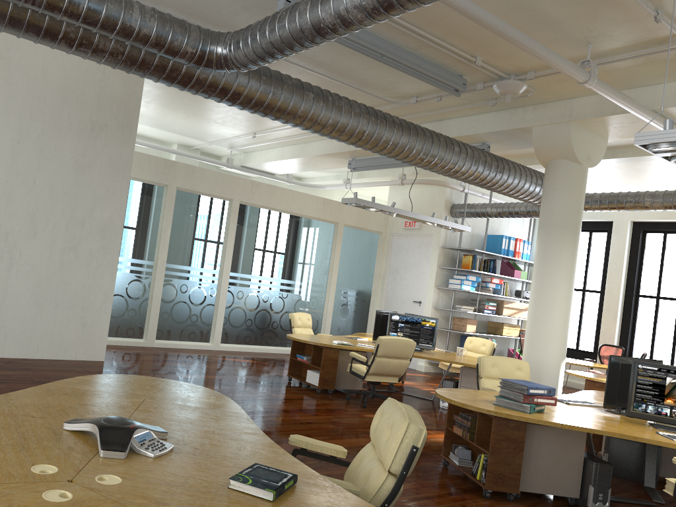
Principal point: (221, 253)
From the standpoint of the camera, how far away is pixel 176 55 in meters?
5.12

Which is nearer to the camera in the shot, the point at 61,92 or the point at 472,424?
the point at 472,424

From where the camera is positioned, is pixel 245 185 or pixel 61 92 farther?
pixel 245 185

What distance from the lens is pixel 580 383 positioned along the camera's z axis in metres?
13.5

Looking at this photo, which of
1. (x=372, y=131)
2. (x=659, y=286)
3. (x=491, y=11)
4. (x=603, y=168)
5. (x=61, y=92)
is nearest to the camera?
(x=491, y=11)

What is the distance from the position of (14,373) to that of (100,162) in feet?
10.7

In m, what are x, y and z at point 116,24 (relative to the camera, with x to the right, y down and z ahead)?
(-0.85, -1.85, 4.74)

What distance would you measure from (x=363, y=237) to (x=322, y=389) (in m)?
5.79

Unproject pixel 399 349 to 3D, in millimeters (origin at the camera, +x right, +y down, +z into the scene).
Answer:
(2411, 1296, 7898)

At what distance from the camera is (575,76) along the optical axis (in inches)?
234

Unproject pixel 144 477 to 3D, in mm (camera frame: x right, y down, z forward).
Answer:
(-296, 871, 2274)

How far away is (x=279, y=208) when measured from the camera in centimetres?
1236

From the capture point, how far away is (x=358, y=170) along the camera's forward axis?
11439 millimetres

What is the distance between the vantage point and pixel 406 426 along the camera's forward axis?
273 centimetres

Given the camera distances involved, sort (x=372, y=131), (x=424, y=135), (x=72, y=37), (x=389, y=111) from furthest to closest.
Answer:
(x=389, y=111) > (x=424, y=135) > (x=372, y=131) > (x=72, y=37)

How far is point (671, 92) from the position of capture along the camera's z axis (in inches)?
265

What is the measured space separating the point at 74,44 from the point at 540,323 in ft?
22.4

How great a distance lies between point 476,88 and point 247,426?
621cm

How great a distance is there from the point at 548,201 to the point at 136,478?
25.2ft

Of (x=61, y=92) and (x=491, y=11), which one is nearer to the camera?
(x=491, y=11)

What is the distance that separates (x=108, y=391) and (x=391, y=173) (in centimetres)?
1128

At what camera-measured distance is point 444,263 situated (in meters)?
13.0

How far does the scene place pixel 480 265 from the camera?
42.5 feet
